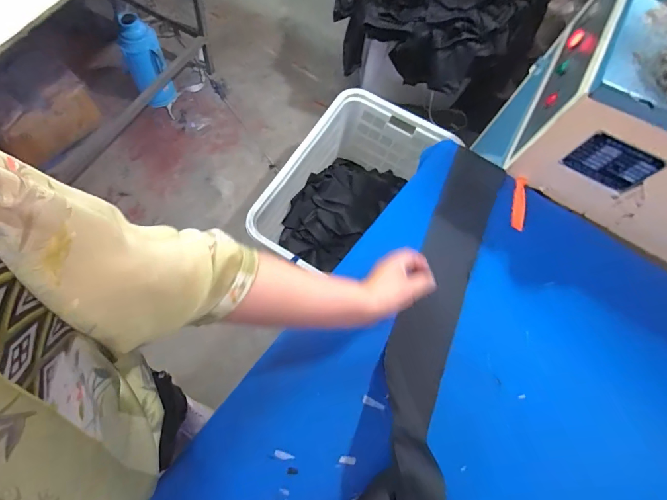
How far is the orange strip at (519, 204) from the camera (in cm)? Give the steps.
Opposite edges: (523, 178), (516, 231)
True size: about 9.6 cm
Apparent size = sqrt((523 - 516)^2 + (231 - 178)^2) = 53 px
Focal length: about 370 px
Depth = focal length * true size / apparent size = 370 * 9.6 / 53 = 67.0 cm
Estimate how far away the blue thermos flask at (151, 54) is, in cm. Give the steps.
Opposite edges: (127, 12), (160, 108)
True size: about 43.3 cm
Apparent size = sqrt((160 - 127)^2 + (108 - 12)^2) = 102 px
Depth = focal length * true size / apparent size = 370 * 43.3 / 102 = 157.1 cm
